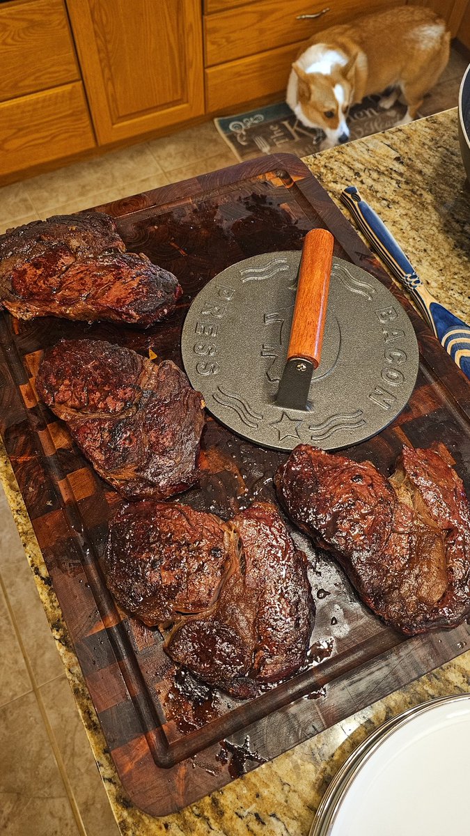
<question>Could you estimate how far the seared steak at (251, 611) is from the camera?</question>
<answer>69.4 centimeters.</answer>
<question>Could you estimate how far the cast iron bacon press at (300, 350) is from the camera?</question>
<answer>74.2 centimeters.</answer>
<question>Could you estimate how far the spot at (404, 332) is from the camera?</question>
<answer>80.6 centimeters.</answer>
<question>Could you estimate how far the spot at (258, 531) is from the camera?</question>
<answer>71.5 centimeters.</answer>
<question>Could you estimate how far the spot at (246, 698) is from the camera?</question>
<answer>68.8 centimeters.</answer>
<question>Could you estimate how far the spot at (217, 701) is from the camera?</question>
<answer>68.9 centimeters.</answer>
